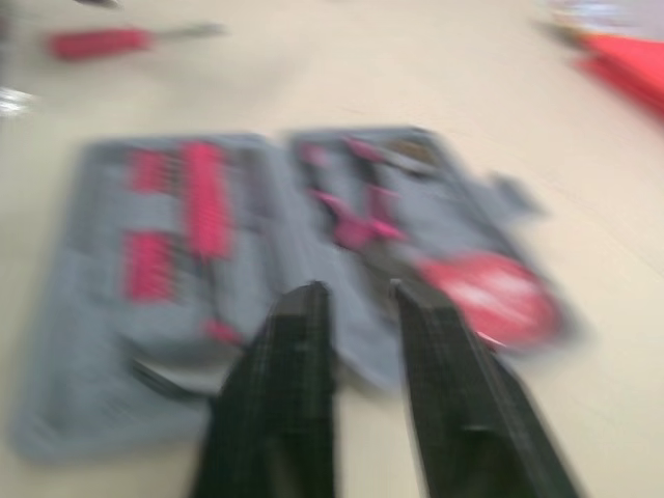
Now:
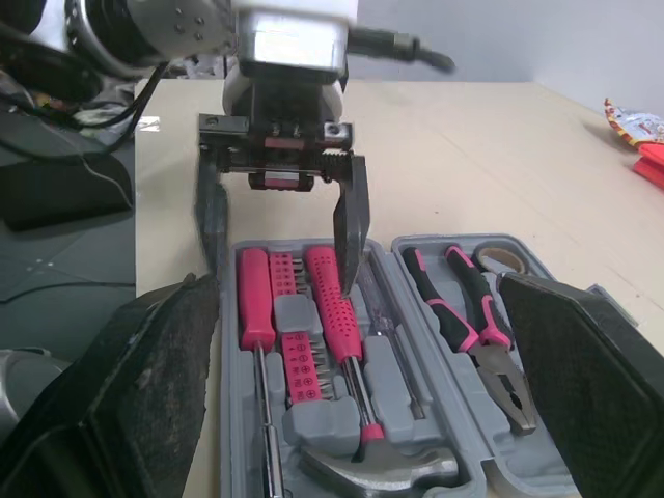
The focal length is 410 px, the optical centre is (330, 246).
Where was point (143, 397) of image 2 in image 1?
on the gripper
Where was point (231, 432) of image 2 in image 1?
[42, 339]
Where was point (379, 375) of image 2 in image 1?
[240, 273]
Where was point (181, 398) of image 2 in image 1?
on the gripper
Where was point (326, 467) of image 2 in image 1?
[153, 372]
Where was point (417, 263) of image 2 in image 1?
[312, 158]
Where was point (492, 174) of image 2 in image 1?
[424, 76]
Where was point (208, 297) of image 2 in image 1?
on the gripper
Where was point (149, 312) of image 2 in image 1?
on the gripper
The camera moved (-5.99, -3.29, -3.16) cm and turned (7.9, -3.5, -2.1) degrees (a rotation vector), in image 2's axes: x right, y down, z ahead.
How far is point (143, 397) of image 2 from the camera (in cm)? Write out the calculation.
In image 1: it moves with the camera, so can't triangulate
Estimated depth ≈ 6.0 cm
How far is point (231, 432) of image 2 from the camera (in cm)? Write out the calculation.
In image 1: (42, 339)
Lens distortion: small
With the camera's turn undone = (42, 339) rotated by (-7.9, 3.5, 2.1) degrees = (63, 385)
Disparity in x = 63 − 231 = -168 px
Pixels from centre = 63 − 330 = -267 px
Depth = (focal length × move right − pixels from centre × move ahead) ÷ disparity = (410 × (-5.99) − (-267) × (-3.16)) ÷ (-168) = (-2455.9 − 843.72) ÷ (-168) = -3299.62 ÷ (-168) = 19.6 cm
